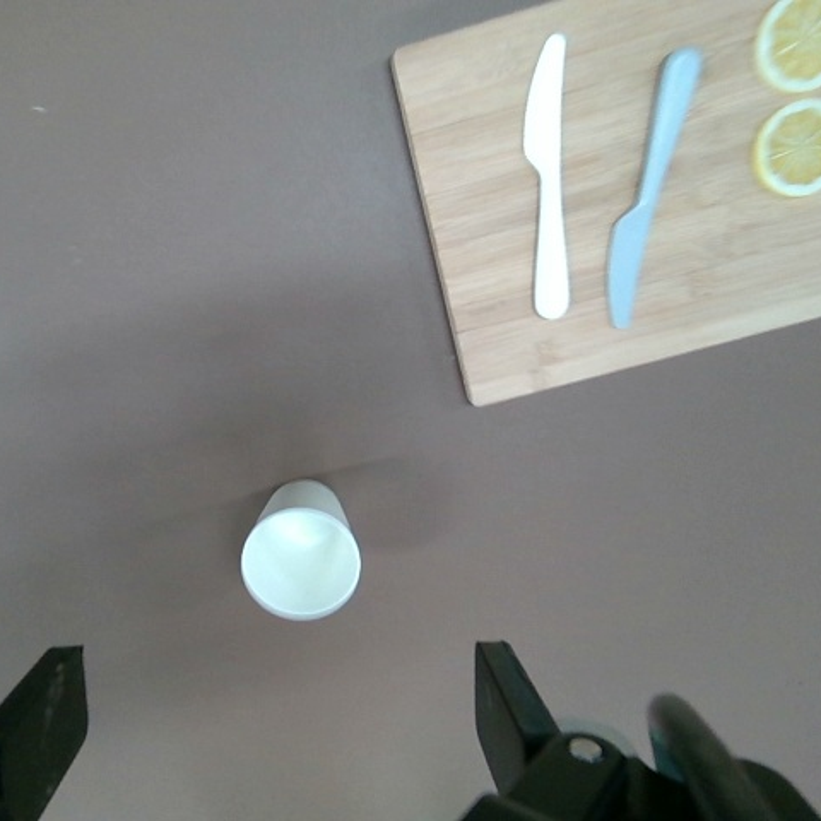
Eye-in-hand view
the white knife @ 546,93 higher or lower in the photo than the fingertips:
Higher.
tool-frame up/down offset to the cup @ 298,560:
8.4 centimetres down.
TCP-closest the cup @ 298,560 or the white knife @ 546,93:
The cup.
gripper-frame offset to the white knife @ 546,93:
15.4 centimetres to the right, 23.1 centimetres up, 27.8 centimetres forward.
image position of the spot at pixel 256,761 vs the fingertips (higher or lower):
Lower.
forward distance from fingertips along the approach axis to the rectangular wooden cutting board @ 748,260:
29.3 centimetres.
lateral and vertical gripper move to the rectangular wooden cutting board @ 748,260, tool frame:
30.0 centimetres to the right, 12.9 centimetres up.
